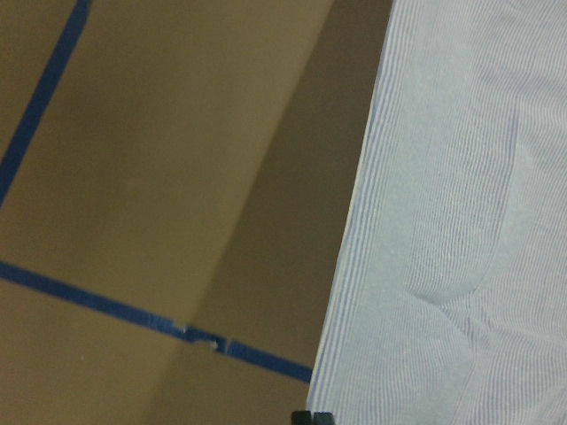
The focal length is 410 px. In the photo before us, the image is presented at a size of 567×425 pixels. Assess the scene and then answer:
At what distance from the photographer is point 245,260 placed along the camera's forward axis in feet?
0.871

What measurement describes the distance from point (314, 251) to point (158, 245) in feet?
0.326

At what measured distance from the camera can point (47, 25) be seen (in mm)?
242

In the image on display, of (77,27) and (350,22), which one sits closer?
(77,27)

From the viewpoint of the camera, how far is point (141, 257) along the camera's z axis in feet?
0.837

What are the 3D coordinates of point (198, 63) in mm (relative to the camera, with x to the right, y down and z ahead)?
(-53, -95, 257)

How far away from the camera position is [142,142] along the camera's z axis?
25.3 cm

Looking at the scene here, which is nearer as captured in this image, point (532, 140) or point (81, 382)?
point (81, 382)

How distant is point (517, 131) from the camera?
27.2 centimetres

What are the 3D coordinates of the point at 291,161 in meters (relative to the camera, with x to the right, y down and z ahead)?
(0.005, -0.035, 0.268)

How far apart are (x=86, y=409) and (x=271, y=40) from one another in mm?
258

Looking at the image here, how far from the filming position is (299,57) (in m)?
0.266

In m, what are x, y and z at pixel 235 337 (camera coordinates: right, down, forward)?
(-0.031, 0.079, 0.266)

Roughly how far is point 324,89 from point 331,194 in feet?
0.224

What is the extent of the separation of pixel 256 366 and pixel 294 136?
152 millimetres

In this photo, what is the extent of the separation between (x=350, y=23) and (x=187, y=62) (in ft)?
0.356

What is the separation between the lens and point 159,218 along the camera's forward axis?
0.256 meters

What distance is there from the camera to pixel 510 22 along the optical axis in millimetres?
275

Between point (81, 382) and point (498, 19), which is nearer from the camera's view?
point (81, 382)

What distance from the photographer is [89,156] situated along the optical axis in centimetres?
24.9

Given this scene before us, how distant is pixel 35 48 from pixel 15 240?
0.114 metres
